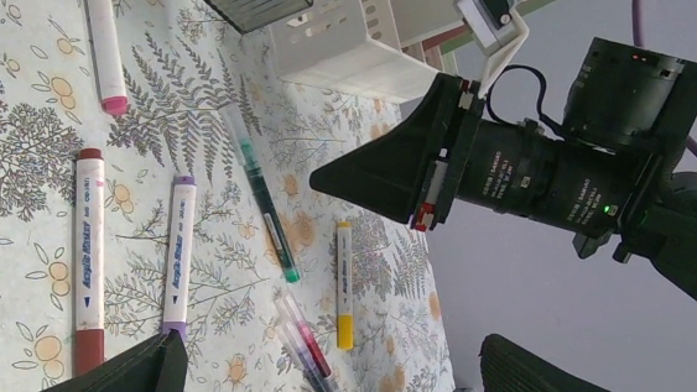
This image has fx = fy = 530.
Input: Pushing it toward the image centre, which direction does the purple-capped marker located at x=182, y=204 go: left or right?
Output: Right.
Input: Counting pixel rows from the top of the image, which of the purple-capped marker located at x=182, y=204 or the green pen located at x=230, y=113 has the higher row index?
Output: The purple-capped marker.
Input: To lose sight of the purple-capped marker located at x=182, y=204 as quickly as possible by panning, which way should the camera go, right or left?
Output: Right.
